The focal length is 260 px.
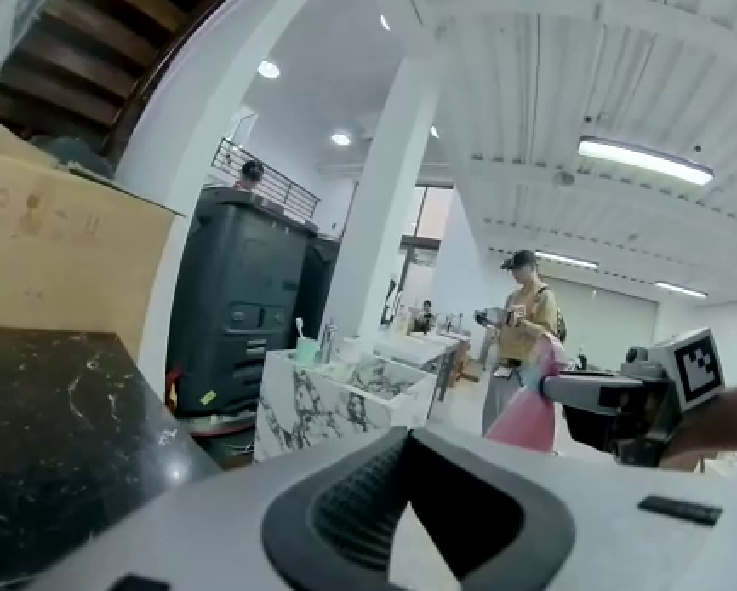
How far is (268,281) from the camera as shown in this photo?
1144 millimetres

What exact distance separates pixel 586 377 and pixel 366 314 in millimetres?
1144

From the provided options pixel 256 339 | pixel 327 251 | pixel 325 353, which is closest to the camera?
pixel 325 353

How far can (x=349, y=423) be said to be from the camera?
639 mm

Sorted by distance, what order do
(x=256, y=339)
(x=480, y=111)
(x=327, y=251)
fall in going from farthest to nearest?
(x=480, y=111)
(x=327, y=251)
(x=256, y=339)

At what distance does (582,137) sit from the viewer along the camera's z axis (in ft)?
4.64

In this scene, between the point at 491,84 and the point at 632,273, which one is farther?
the point at 632,273

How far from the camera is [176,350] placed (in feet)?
3.06

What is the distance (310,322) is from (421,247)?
306.5cm

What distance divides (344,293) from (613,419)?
1.25 metres

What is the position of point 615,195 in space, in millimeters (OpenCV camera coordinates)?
(2752, -1206, 2035)

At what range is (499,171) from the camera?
2.69 m

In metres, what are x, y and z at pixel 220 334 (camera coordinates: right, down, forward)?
(-0.593, 0.151, 0.975)

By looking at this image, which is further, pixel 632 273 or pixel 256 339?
pixel 632 273

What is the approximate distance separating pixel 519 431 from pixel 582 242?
4800mm

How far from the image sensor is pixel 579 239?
11.267 ft

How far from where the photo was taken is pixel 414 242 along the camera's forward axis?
4228 millimetres

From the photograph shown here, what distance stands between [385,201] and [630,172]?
2.88 metres

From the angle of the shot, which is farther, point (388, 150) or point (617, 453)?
point (388, 150)

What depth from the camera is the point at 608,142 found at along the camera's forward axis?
1.30m

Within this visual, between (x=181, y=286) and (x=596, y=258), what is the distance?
5.10 m

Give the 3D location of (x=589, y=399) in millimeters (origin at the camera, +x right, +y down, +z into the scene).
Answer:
(208, 100, 180)

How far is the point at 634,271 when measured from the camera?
115.58 inches
